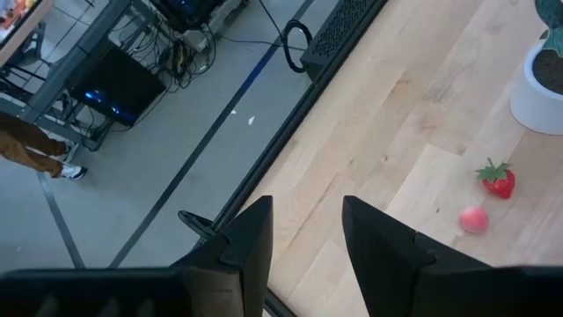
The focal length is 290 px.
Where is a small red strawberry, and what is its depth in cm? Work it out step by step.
Location: (497, 177)
Opposite edges: (489, 190), (503, 163)
Apparent size = √((503 − 489)² + (190 − 163)²) = 30 px
True size ≈ 3.8 cm
Distance from the camera = focal length × true size / apparent size = 290 × 3.8 / 30 = 36.7 cm
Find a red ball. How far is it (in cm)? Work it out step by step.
Location: (473, 218)
Opposite edges: (473, 207), (473, 232)
Apparent size = 232 − 207 = 25 px
True size ≈ 3.0 cm
Distance from the camera = focal length × true size / apparent size = 290 × 3.0 / 25 = 34.8 cm
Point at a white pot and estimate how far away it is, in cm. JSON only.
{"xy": [537, 104], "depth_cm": 32.9}
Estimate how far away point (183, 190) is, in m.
1.78
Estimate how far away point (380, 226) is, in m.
0.08
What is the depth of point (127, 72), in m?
2.07
